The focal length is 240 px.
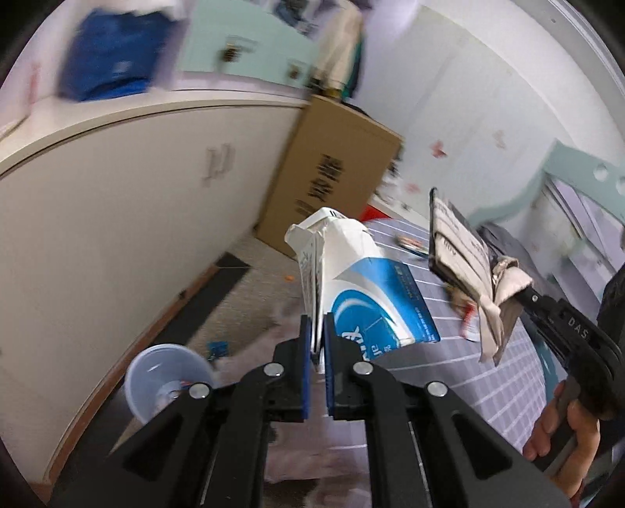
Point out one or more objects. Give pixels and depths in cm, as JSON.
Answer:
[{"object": "flattened blue-and-white carton", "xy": [363, 285], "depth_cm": 15.1}, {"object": "light blue trash bin", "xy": [168, 379], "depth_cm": 61.3}, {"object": "long white cabinet", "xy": [117, 219], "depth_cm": 37.1}]

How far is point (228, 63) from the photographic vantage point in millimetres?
479

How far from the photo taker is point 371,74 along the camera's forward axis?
1.212m

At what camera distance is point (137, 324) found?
2.016 feet

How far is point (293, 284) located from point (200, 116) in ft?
3.022

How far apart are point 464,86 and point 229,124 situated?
5.167 feet

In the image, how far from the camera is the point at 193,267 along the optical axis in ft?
2.804

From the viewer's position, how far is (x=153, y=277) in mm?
614

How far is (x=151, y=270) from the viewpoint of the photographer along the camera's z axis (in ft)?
1.929

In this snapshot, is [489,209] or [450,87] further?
[489,209]

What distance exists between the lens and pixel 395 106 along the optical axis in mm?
1321

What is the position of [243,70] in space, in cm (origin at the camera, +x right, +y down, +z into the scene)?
(-22.0, -60.0, 55.4)

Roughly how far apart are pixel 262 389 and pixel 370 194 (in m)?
1.067

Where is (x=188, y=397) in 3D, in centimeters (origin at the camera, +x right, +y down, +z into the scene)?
(-3.9, 4.3, 5.9)

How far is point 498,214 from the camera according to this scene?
1.440 m

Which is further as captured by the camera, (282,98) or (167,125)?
(282,98)

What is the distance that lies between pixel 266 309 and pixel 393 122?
1434 mm

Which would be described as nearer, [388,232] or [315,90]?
[388,232]
